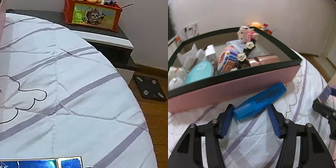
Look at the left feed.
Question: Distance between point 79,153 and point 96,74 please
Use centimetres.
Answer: 10.9

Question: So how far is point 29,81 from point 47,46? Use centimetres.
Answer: 7.6

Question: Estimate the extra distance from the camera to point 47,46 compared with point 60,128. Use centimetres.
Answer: 9.4

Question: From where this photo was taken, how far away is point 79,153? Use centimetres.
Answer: 14.6

